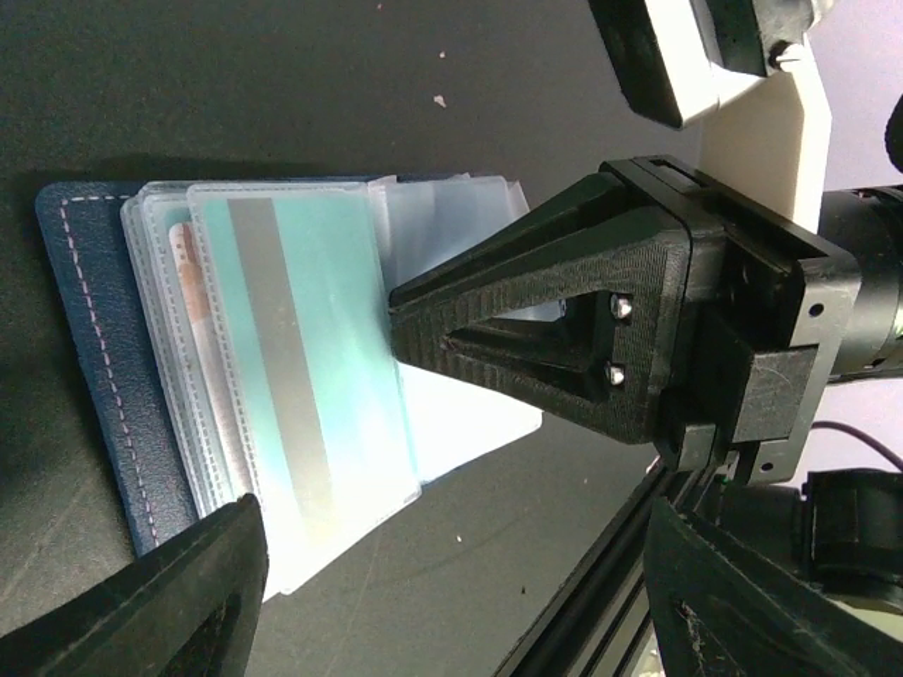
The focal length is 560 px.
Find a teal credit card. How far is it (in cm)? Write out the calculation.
Position in the image: (289, 257)
Opposite edges: (277, 185), (346, 547)
Apparent span = √((346 − 277)² + (547 − 185)²) = 369 px
True span ≈ 9.4 cm
Distance from the camera = focal length × true span / apparent span = 560 × 9.4 / 369 = 14.3 cm
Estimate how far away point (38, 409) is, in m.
0.11
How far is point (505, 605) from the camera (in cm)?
23.0
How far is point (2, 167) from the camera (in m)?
0.10
